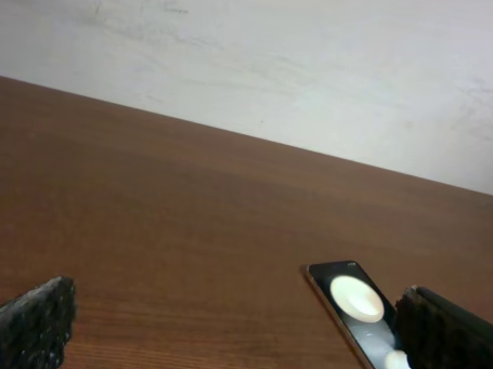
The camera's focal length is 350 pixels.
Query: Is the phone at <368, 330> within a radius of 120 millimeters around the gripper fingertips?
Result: nope
